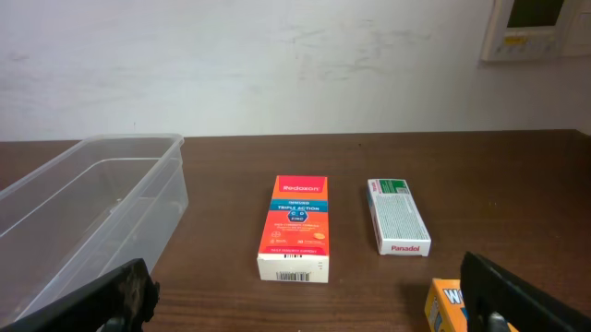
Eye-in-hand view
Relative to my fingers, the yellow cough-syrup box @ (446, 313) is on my right.
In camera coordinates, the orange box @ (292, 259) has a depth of 0.282 metres.
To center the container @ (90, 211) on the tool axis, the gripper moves 0.271 metres to the left and 0.150 metres down.
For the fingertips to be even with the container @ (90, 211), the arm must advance 0.261 metres.
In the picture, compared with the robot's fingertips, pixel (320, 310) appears lower.
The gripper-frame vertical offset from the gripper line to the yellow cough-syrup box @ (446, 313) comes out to 0.123 metres down.
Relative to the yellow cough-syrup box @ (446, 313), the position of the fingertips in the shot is higher.
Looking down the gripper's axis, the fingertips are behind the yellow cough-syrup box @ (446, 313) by 0.086 metres.
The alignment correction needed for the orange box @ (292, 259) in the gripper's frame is 0.001 metres to the left and 0.127 metres down.
